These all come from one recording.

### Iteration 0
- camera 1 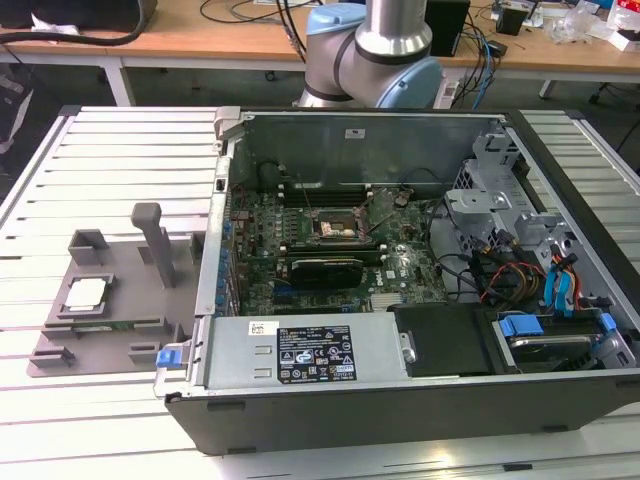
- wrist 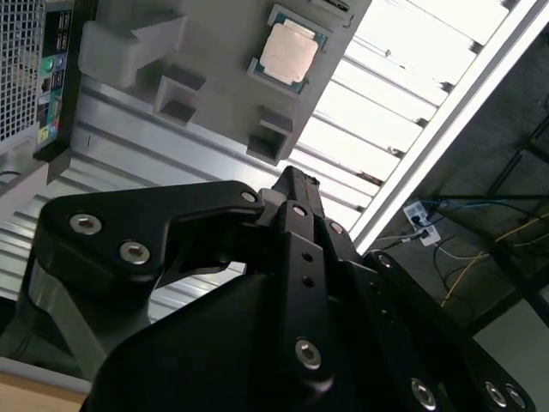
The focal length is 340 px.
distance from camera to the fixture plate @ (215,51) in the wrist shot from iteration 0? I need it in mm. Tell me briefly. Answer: The fixture plate @ (215,51) in the wrist shot from iteration 0 sits about 314 mm away.
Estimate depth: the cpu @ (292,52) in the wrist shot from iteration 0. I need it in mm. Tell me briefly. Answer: About 299 mm from the camera.

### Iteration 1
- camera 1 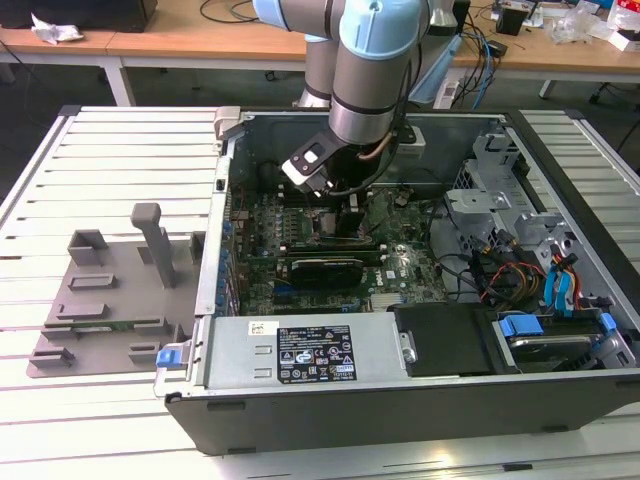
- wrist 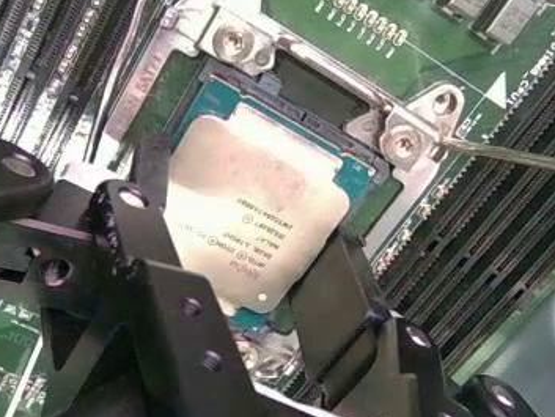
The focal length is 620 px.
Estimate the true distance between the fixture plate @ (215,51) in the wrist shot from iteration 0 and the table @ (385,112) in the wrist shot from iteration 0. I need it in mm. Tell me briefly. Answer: I'd say 178 mm.
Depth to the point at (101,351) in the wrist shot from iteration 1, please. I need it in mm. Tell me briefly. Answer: Its depth is about 89 mm.
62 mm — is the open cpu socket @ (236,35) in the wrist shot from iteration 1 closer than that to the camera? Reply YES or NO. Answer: NO
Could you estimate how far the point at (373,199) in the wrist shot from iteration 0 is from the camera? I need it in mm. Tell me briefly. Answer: I'd estimate 403 mm.
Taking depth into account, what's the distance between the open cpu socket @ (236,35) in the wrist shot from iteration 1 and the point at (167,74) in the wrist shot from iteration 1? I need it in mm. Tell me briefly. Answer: 19 mm
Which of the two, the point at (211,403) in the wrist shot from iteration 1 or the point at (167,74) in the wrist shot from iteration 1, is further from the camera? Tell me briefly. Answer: The point at (167,74) in the wrist shot from iteration 1, by depth.
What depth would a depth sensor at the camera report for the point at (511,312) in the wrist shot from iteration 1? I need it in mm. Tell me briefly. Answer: Roughly 184 mm.
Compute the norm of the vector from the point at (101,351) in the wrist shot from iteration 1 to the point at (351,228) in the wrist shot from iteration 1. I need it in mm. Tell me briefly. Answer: I get 89 mm.
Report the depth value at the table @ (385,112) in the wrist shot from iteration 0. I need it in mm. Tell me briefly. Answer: Depth: 346 mm.
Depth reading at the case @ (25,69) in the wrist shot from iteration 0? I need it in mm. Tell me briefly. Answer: It's roughly 262 mm from the lens.
